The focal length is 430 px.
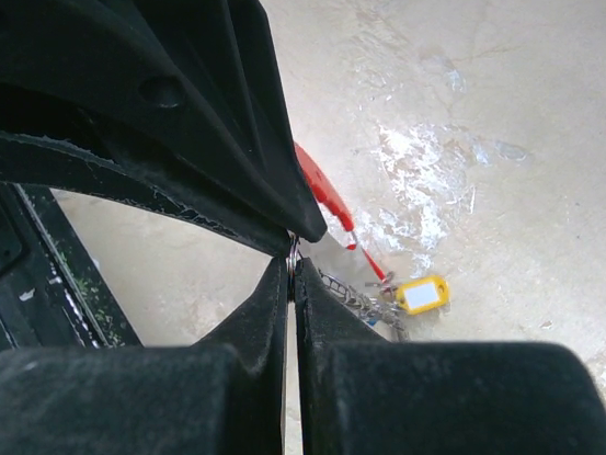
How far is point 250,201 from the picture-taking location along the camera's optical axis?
4.70 inches

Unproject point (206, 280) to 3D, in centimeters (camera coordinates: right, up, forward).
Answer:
(-8.0, -4.4, 35.7)

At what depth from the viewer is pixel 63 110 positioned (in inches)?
3.28

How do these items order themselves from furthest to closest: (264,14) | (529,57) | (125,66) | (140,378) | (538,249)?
(529,57) → (538,249) → (264,14) → (125,66) → (140,378)

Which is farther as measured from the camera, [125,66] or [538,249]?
[538,249]

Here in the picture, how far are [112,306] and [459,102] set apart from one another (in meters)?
0.343

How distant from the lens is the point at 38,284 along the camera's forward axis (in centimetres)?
37.6

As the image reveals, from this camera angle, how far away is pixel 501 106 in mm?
356

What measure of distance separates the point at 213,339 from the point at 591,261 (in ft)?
1.070

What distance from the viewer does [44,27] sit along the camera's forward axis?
62 mm

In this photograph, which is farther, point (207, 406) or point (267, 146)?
point (267, 146)

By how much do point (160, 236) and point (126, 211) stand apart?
44mm

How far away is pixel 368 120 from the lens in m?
0.371

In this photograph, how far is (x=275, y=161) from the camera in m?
0.133

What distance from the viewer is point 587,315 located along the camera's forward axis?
306mm

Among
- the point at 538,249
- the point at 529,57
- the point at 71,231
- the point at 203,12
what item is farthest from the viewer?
the point at 71,231

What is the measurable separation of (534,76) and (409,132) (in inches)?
4.49

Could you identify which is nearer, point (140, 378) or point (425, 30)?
point (140, 378)

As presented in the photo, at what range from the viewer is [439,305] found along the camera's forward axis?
1.051 feet

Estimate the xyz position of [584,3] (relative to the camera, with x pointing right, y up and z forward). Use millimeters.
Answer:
(243, 193, 369)

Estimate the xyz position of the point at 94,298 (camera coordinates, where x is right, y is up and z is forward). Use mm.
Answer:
(-182, -62, 371)

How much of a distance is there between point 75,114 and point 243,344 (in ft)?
0.189

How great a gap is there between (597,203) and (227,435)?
1.205 feet
